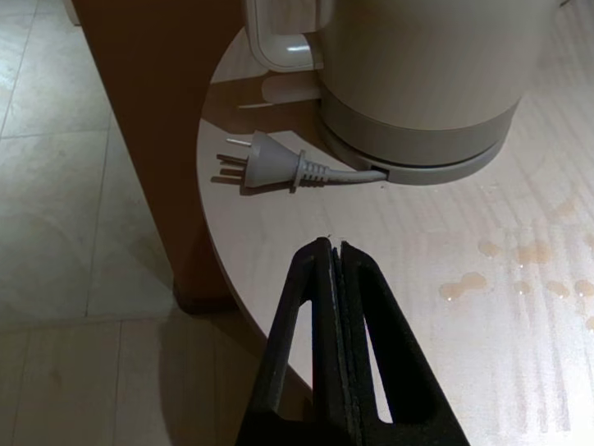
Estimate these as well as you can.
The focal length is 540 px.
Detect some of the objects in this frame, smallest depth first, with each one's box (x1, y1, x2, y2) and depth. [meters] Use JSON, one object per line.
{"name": "brown liquid droplet", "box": [439, 273, 487, 301], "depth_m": 0.331}
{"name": "brown liquid droplet", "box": [516, 240, 553, 267], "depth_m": 0.342}
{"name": "gray kettle base", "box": [317, 116, 506, 185], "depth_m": 0.368}

